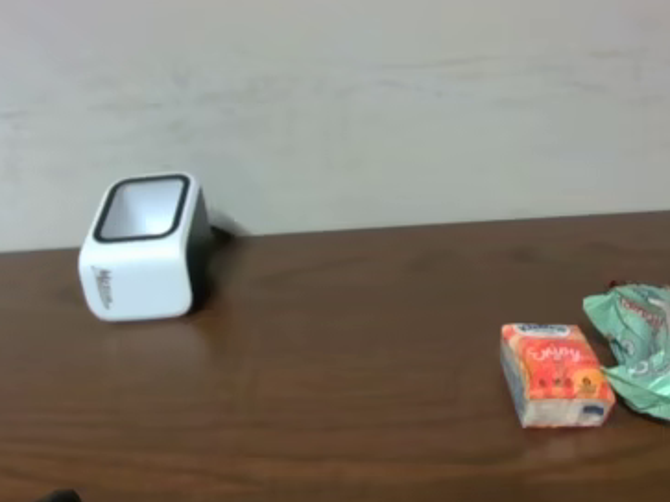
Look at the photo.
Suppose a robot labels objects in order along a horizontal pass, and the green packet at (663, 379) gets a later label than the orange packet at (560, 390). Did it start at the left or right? left
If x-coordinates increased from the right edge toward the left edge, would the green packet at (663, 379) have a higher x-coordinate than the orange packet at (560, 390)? no
